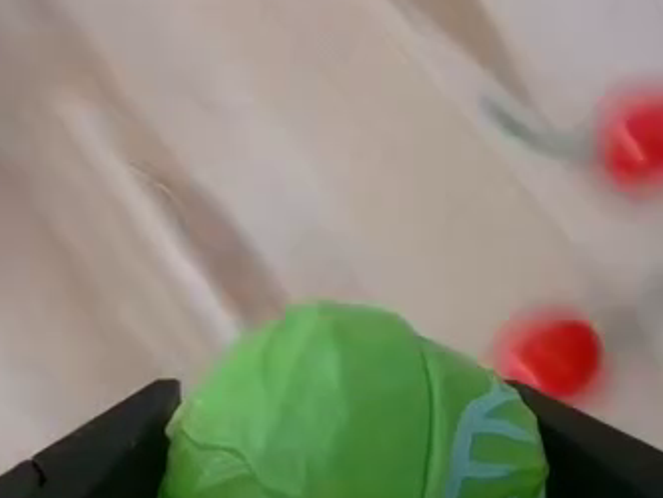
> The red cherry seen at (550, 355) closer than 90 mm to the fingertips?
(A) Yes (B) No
A
